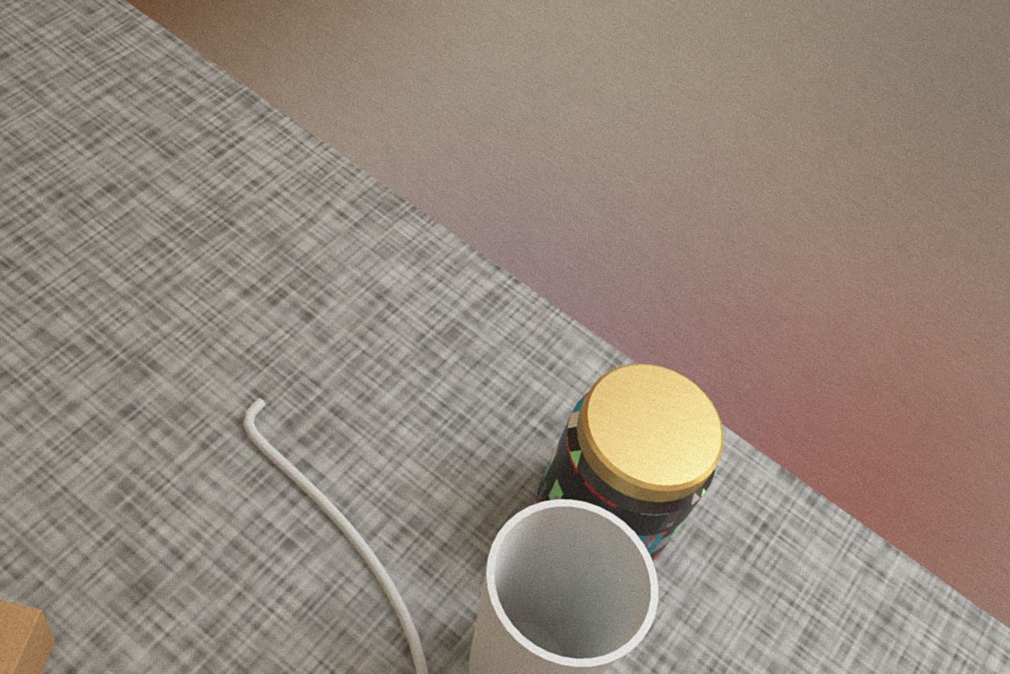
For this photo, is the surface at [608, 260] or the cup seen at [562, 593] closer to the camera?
The cup seen at [562, 593].
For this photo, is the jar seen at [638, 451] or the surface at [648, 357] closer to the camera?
The jar seen at [638, 451].
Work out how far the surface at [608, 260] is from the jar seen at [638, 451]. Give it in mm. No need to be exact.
About 1370 mm.
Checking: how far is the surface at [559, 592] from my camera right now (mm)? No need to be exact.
About 516 mm.
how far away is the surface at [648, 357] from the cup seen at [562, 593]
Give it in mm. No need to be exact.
About 1260 mm.
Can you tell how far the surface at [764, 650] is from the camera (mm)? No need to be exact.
About 564 mm.
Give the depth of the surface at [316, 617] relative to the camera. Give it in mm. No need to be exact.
About 531 mm.
